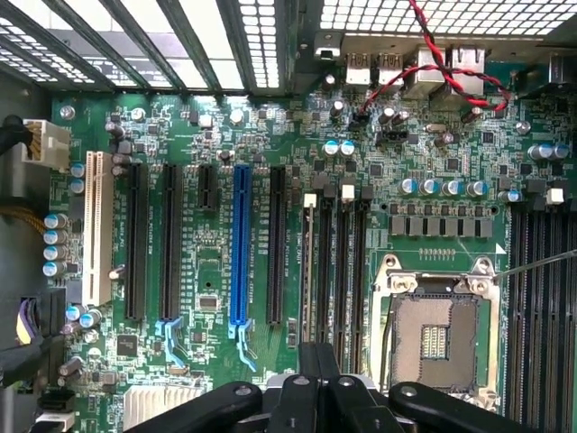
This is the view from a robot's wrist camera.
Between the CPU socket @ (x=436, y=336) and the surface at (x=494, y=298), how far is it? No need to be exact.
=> 41 millimetres
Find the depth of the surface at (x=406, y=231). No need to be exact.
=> 209 millimetres
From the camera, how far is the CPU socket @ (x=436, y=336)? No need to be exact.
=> 211 millimetres
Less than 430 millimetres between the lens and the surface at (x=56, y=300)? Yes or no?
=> Yes
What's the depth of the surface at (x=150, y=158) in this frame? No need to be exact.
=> 210 millimetres
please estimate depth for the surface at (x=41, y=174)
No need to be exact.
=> 206 millimetres
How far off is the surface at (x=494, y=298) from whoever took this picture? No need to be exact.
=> 210 millimetres
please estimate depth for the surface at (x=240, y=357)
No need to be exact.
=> 195 millimetres
